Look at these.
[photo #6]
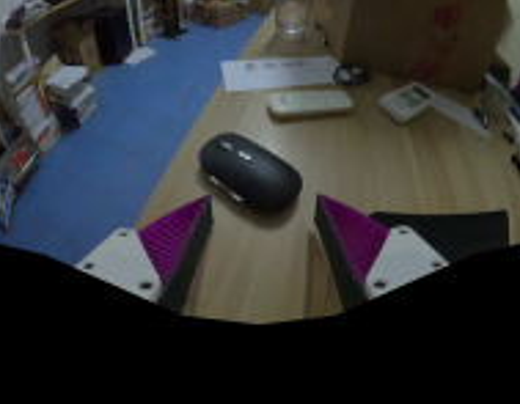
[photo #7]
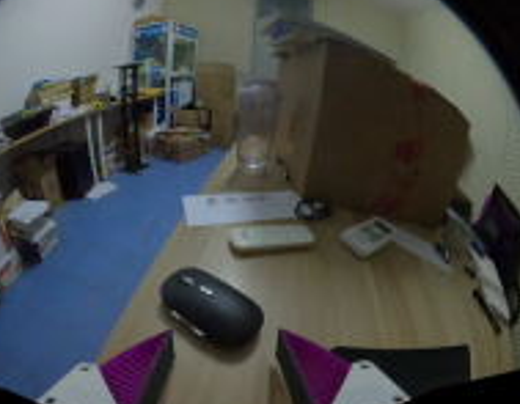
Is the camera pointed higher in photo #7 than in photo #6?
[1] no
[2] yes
[2]

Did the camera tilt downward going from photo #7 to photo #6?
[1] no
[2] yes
[2]

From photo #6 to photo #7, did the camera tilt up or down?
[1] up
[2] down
[1]

